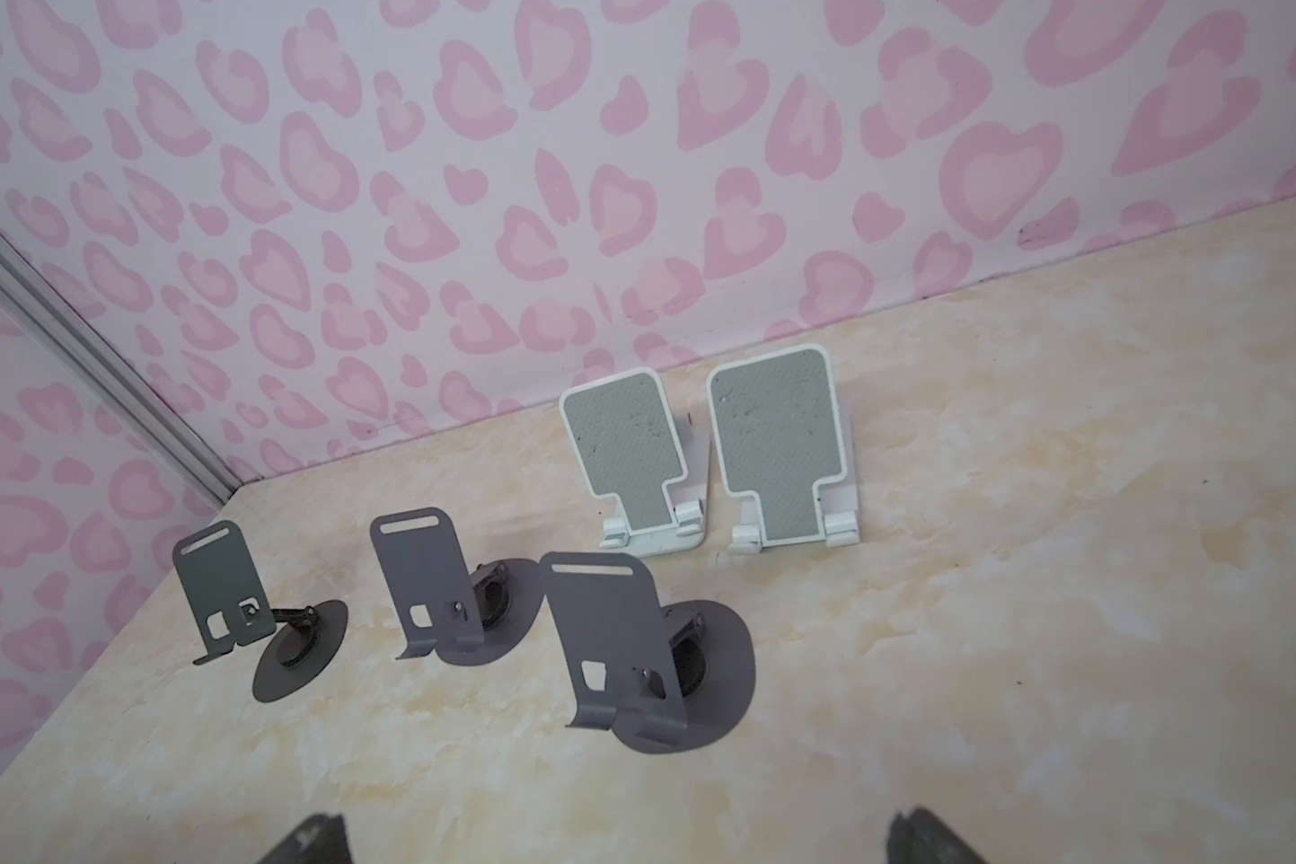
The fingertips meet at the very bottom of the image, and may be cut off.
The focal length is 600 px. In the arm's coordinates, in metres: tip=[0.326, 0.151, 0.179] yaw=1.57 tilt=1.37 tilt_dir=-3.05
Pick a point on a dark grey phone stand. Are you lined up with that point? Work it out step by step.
Dark grey phone stand: at (668, 692)
Spot straight below the gripper: below the picture
Gap right in the picture ≈ -0.026 m
Gap up in the picture ≈ 0.112 m
Picture right, in the arm's axes = (cos(yaw), sin(yaw)) = (cos(1.57), sin(1.57)) = (0.001, 1.000)
Picture up, in the arm's axes = (-sin(yaw), cos(yaw)) = (-1.000, 0.001)
Move = gap right · picture right + gap up · picture up = -0.026 · (0.001, 1.000) + 0.112 · (-1.000, 0.001) = (-0.112, -0.026) m
Goal = tip + move = (0.326, 0.151) + (-0.112, -0.026) = (0.214, 0.125) m
Distance to move = √((-0.112)² + (-0.026)²) = 0.115 m
Lined up (within 0.02 m)? 0.115 ≥ 0.02, so no
